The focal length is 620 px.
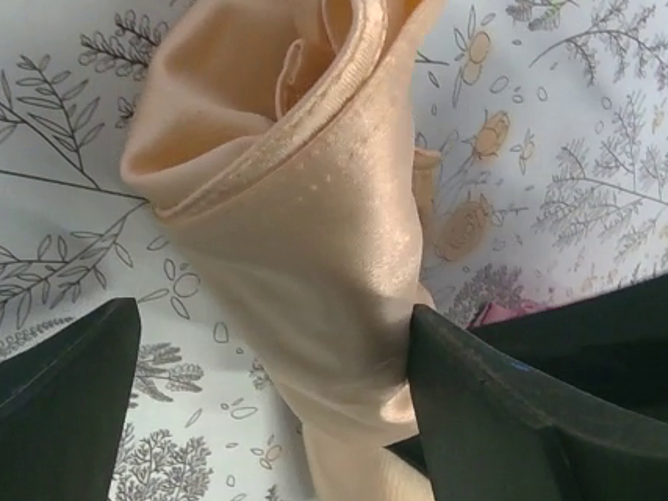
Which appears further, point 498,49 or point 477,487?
point 498,49

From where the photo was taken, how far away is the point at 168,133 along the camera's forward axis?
12.0 centimetres

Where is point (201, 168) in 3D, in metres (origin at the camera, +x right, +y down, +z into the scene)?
(-0.025, -0.015, 0.112)

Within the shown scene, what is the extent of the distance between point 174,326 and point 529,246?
18.7 cm

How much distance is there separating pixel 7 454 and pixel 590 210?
307 millimetres

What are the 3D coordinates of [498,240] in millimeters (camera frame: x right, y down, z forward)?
(71, -5, 276)

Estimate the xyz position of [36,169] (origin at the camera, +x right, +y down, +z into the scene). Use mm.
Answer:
(-65, -18, 128)

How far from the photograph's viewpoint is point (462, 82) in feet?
0.70

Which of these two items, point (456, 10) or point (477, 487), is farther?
point (456, 10)

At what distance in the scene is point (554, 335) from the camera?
0.19m

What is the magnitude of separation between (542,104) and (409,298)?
147 millimetres

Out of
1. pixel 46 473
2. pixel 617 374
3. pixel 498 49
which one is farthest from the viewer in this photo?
pixel 498 49

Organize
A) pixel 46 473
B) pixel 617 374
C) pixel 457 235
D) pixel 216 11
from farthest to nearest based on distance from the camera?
pixel 457 235, pixel 617 374, pixel 216 11, pixel 46 473

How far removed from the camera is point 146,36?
0.13 m

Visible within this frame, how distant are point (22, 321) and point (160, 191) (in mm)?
56

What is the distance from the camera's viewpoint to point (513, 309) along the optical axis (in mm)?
317

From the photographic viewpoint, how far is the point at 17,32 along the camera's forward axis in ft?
0.38

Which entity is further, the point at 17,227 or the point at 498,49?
the point at 498,49

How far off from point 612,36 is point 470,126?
9.0 centimetres

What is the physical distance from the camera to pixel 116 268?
0.15 m

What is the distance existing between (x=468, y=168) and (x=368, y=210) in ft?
0.43

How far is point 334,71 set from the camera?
3.99 inches

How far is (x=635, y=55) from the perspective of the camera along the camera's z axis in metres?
0.29
